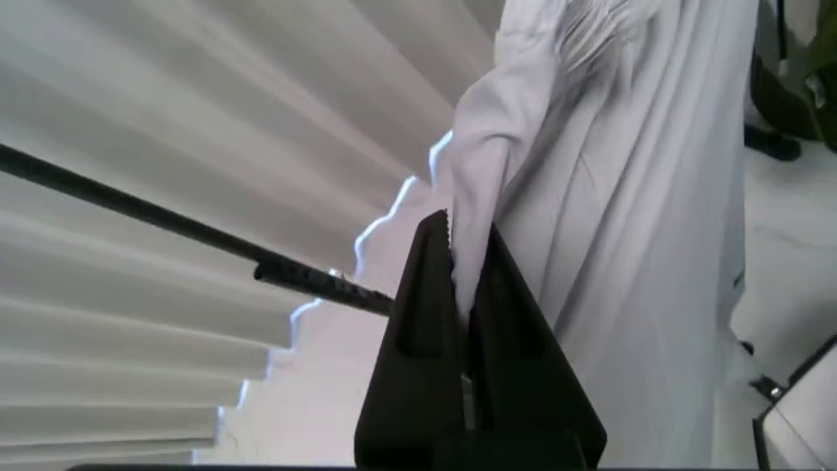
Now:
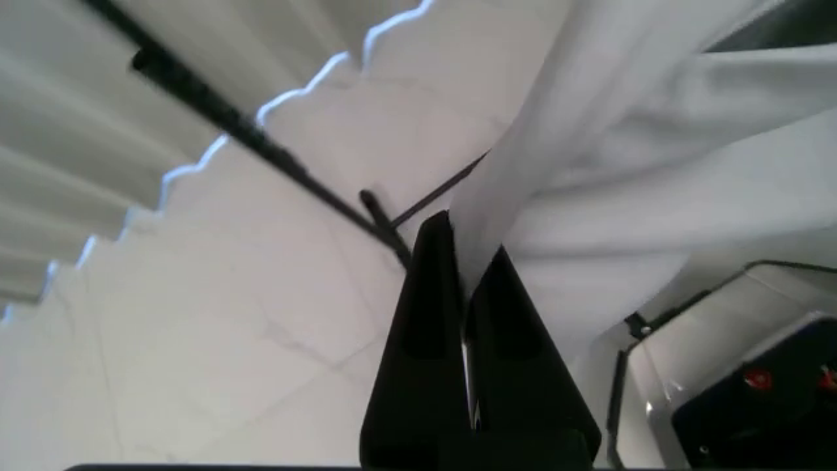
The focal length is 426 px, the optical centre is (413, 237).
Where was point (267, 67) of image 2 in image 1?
[354, 207]
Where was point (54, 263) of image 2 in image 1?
[221, 408]
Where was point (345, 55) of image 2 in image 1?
[414, 177]
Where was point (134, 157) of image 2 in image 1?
[266, 307]
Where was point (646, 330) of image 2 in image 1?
[776, 393]
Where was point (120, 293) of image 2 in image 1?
[273, 426]
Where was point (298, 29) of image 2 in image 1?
[372, 170]
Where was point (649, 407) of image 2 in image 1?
out of view
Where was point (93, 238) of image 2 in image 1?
[247, 381]
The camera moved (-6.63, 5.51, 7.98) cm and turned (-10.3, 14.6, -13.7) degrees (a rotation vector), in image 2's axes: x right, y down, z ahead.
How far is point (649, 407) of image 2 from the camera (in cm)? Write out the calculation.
In image 1: out of view, so can't triangulate
Depth ≈ 63.3 cm
